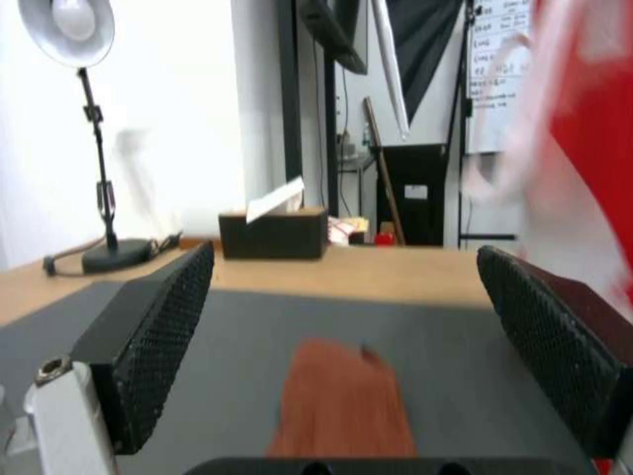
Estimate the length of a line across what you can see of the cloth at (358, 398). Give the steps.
Physical size ≈ 10.5 cm
Edge pixels: (282, 398), (400, 398)
Size in pixels = 400 - 282 = 118 px
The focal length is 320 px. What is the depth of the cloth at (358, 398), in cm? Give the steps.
Distance from the camera = focal length · physical size / size in pixels = 320 · 10.5 / 118 = 28.5 cm
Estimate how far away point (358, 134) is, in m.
2.72
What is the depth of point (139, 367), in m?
0.07
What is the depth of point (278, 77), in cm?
97.4
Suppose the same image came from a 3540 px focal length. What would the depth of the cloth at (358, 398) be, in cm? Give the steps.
Distance from the camera = focal length · physical size / size in pixels = 3540 · 10.5 / 118 = 315.0 cm
